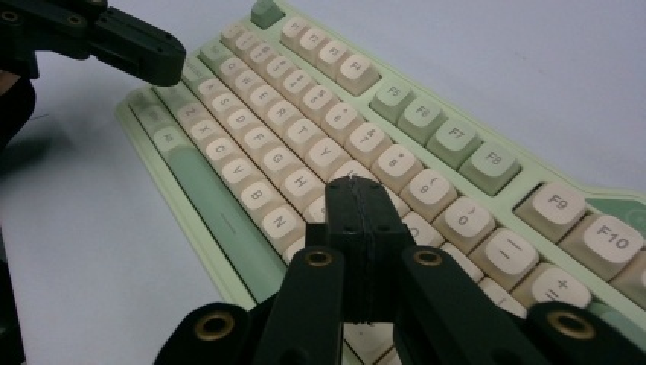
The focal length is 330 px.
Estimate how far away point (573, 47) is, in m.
0.207
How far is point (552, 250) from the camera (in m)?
0.124
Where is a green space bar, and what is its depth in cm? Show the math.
Location: (259, 265)
Edge pixels: (211, 230), (243, 209)
Span in pixels = sqrt((243 - 211)^2 + (230 - 209)^2) = 38 px
Actual span ≈ 1.7 cm
Distance from the camera = focal length * actual span / span in pixels = 330 * 1.7 / 38 = 14.8 cm
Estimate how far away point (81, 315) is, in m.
0.168
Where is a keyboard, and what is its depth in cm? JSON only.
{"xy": [288, 114], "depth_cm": 17.9}
